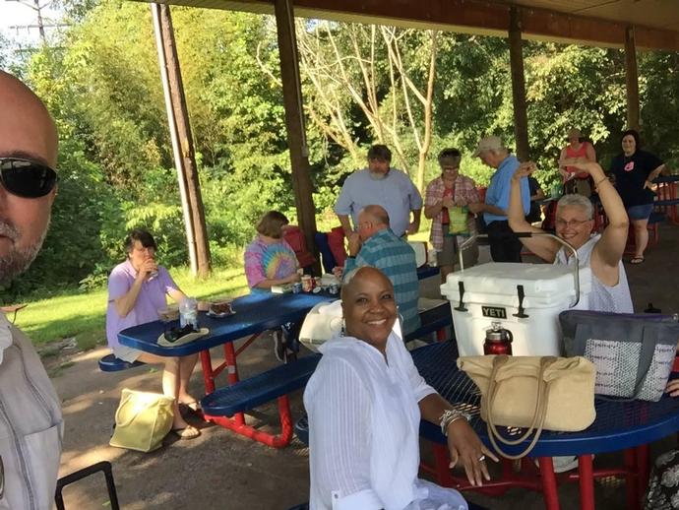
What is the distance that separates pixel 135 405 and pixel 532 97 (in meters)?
15.3

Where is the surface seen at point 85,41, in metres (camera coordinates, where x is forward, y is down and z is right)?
(15.56, -5.28, -6.31)

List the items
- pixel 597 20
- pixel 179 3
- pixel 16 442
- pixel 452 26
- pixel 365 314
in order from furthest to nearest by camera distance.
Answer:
pixel 597 20 > pixel 452 26 > pixel 179 3 > pixel 365 314 > pixel 16 442

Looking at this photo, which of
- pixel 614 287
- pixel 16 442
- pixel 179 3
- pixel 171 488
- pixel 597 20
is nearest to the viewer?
pixel 16 442

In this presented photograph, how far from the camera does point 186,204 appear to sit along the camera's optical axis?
8.96m

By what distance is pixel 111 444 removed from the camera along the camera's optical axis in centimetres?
384

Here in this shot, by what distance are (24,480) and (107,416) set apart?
12.3ft

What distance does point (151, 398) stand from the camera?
12.4 ft

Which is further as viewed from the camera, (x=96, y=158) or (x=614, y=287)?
(x=96, y=158)

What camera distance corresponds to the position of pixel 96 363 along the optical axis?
575 centimetres

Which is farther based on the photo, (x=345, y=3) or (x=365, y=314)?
(x=345, y=3)

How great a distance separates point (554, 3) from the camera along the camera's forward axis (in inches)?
315

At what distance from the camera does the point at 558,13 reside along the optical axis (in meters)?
8.77

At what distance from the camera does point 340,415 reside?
1633 mm

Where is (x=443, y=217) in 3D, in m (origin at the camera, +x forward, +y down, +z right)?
(5.66, -0.34, 0.94)

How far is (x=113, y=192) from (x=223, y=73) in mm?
4988

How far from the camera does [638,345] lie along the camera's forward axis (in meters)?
1.78

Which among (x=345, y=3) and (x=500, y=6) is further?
(x=500, y=6)

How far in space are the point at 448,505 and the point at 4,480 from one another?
1.32 meters

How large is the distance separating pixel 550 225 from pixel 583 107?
1161cm

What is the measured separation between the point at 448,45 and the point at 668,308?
41.4 ft

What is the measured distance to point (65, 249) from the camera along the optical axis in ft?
37.4

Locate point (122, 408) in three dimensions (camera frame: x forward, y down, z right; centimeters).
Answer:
(386, 94, -134)
